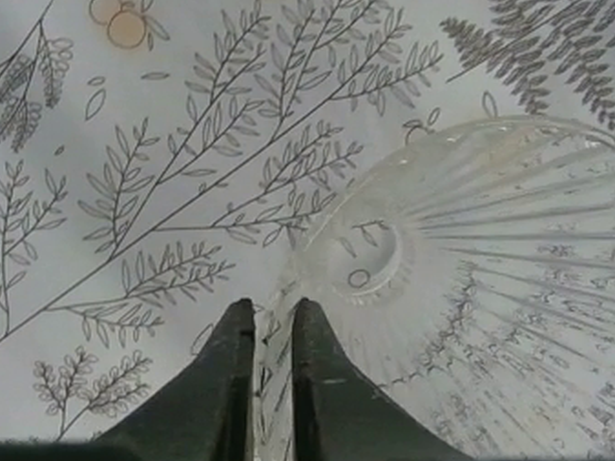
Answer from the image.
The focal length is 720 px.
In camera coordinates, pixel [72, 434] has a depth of 21.9 centimetres.
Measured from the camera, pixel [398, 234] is 21.4 centimetres away.
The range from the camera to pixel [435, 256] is 21.8 centimetres.
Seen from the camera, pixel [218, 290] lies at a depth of 21.2 centimetres.
